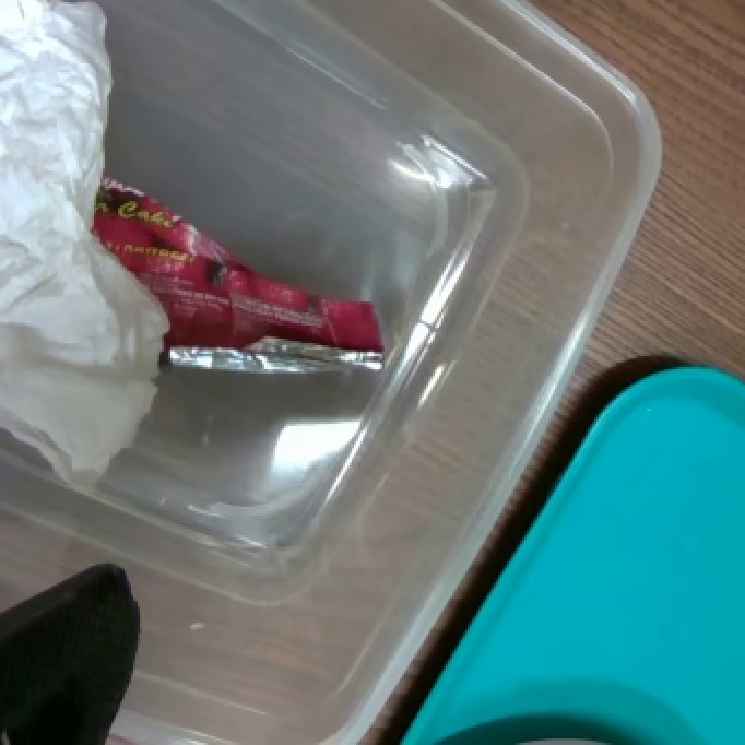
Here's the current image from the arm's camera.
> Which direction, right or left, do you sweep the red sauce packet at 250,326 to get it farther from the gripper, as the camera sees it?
left
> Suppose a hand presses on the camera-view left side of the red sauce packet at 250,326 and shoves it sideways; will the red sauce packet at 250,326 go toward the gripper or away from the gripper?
toward the gripper
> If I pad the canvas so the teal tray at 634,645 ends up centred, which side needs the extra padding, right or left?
right
